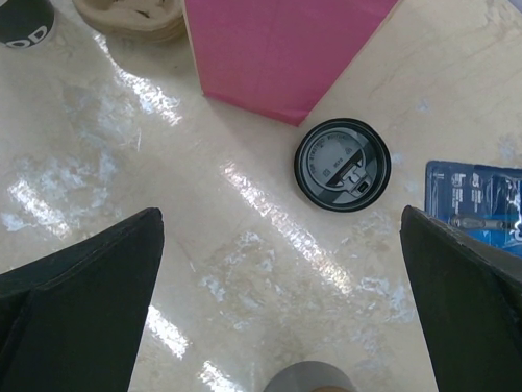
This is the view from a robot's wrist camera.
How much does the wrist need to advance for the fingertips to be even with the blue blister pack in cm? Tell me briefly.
Looks like 15.7 centimetres.

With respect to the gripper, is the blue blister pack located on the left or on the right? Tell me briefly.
I'd say right.

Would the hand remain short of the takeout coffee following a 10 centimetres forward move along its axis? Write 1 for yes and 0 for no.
1

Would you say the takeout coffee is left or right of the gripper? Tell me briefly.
The answer is right.

